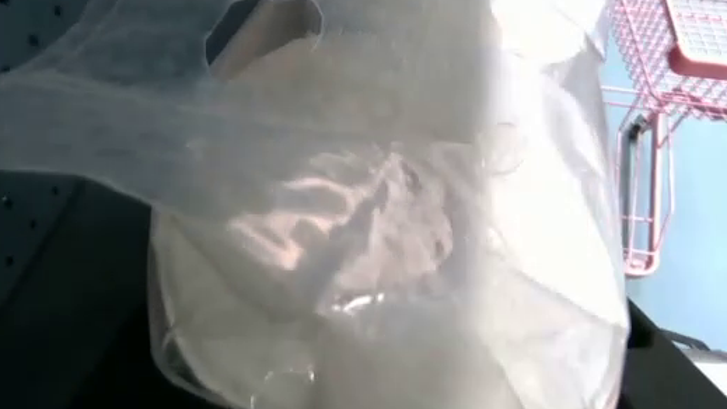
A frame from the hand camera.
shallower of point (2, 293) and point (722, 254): point (2, 293)
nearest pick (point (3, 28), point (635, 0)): point (3, 28)
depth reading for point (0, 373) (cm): 23.7
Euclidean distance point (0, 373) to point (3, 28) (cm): 18.5
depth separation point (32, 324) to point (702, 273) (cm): 94.1
